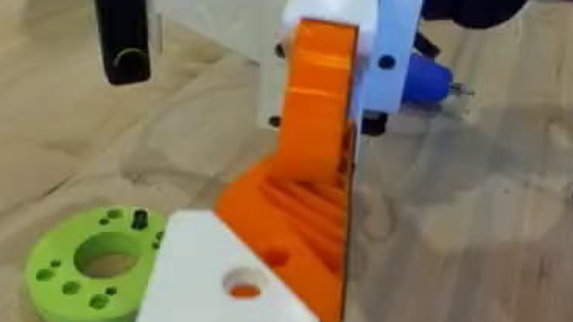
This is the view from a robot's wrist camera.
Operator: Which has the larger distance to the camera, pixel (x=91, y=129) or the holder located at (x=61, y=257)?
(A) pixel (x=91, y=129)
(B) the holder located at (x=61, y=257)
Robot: (A) pixel (x=91, y=129)
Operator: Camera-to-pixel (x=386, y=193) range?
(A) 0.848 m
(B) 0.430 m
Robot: (B) 0.430 m
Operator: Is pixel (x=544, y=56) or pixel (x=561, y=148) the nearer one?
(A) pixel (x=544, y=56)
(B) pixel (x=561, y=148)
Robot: (B) pixel (x=561, y=148)
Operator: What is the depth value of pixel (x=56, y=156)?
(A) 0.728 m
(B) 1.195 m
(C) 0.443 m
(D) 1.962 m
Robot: (C) 0.443 m
